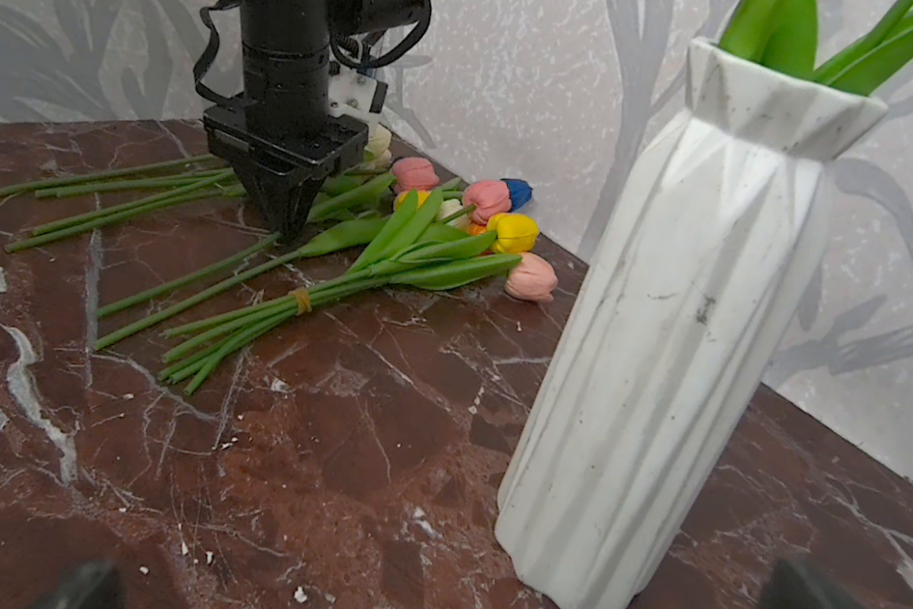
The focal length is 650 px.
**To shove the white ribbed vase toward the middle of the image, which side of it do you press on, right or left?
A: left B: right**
B

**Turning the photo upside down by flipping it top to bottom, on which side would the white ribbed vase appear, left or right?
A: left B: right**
B

